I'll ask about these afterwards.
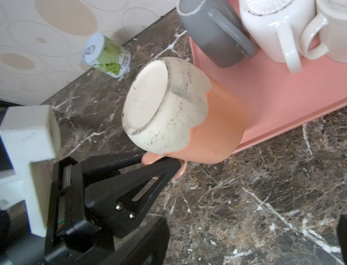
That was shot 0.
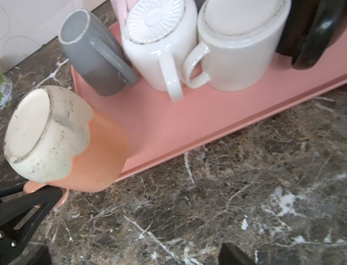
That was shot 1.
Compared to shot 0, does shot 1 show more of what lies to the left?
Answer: no
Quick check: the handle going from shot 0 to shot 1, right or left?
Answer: left
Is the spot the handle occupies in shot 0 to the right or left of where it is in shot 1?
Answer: right
